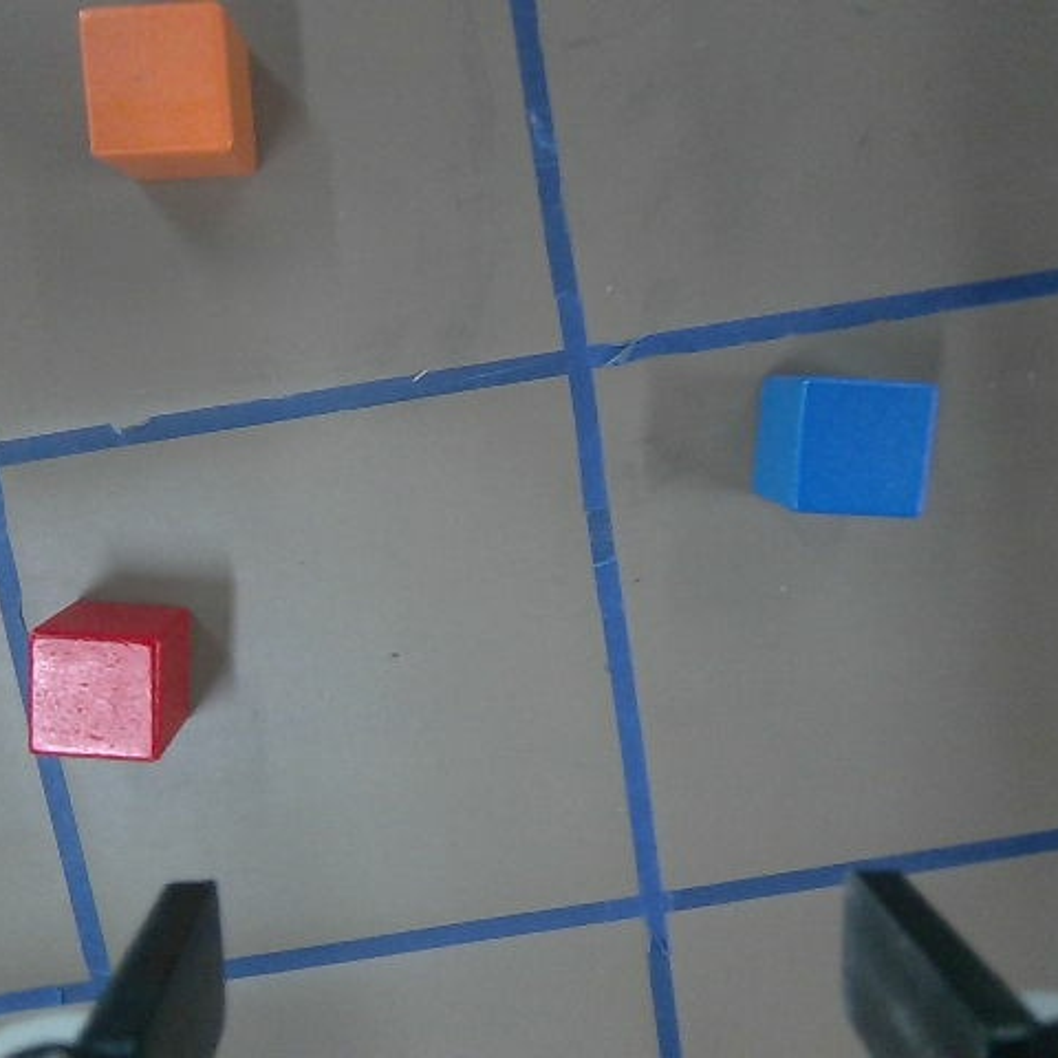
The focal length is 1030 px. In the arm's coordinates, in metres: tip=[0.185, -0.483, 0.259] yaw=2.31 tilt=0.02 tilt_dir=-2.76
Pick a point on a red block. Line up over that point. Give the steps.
Red block: pixel (109, 662)
Going straight down, the gripper lands at: (475, 610)
Gap right in the picture ≈ -0.136 m
Gap up in the picture ≈ -0.007 m
Picture right, in the arm's axes = (cos(yaw), sin(yaw)) = (cos(2.31), sin(2.31)) = (-0.674, 0.739)
Picture up, in the arm's axes = (-sin(yaw), cos(yaw)) = (-0.739, -0.674)
Move = gap right · picture right + gap up · picture up = -0.136 · (-0.674, 0.739) + (-0.007) · (-0.739, -0.674) = (0.097, -0.096) m
Target = tip + move = (0.185, -0.483) + (0.097, -0.096) = (0.282, -0.579) m
Length of the move = √(0.097² + (-0.096)²) = 0.136 m
Lined up to begin with (within 0.02 m)? 0.136 ≥ 0.02, so no
